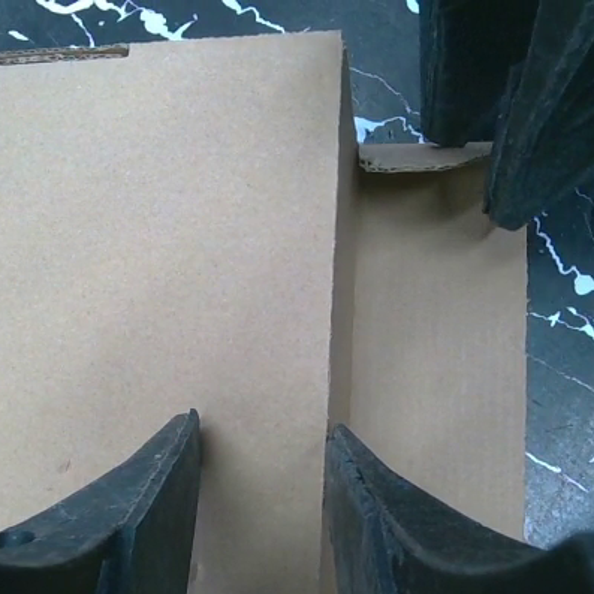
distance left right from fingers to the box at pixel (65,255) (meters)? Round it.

From here, 0.05 meters left.

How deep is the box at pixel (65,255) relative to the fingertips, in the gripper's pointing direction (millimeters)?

Roughly 43 millimeters ahead of the tips.

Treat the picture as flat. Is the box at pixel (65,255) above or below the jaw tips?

In the picture, the box at pixel (65,255) is above the jaw tips.

